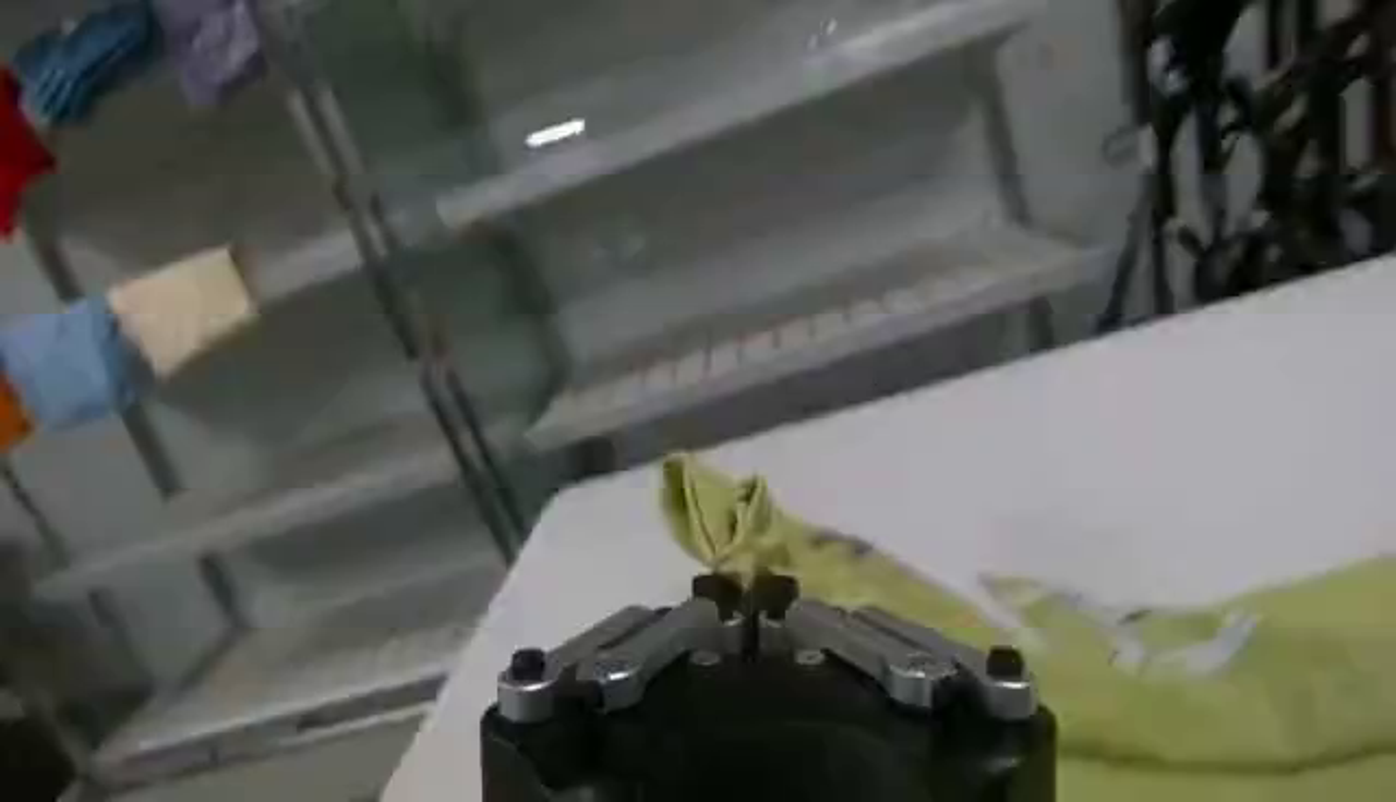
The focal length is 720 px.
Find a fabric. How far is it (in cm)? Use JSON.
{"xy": [182, 308], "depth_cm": 108.6}
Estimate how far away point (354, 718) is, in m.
1.33
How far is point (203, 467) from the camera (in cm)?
157.3
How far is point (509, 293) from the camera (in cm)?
130.6
